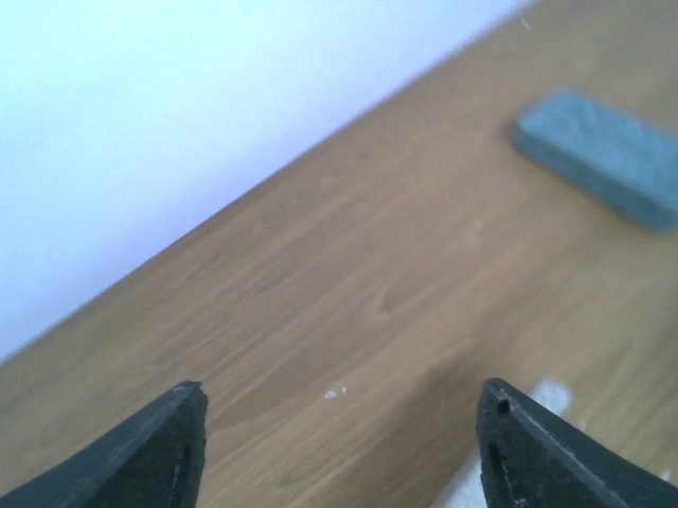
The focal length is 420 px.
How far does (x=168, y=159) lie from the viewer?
41.7 cm

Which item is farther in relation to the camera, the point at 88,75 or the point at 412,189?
the point at 412,189

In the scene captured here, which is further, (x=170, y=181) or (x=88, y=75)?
(x=170, y=181)

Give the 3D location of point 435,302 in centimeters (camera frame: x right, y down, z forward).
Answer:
(8.4, 3.7, 35.5)

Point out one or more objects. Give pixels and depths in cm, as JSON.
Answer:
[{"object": "closed blue-grey case", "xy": [605, 153], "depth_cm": 35.1}]

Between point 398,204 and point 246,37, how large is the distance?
0.704 feet

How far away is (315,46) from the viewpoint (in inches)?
16.80

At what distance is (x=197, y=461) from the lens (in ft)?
0.300

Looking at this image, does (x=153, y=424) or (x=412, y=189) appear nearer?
(x=153, y=424)

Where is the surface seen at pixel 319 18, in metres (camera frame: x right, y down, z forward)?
(-0.018, -0.239, 0.411)

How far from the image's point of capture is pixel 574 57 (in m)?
0.472

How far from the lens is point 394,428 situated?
1.017 feet

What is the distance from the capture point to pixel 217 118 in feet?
1.375

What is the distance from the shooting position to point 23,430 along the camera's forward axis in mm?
392

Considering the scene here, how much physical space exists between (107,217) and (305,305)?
224 mm

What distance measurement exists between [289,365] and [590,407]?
22.9 cm

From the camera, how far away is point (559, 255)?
0.349 metres

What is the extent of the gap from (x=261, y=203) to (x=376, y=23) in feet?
0.770
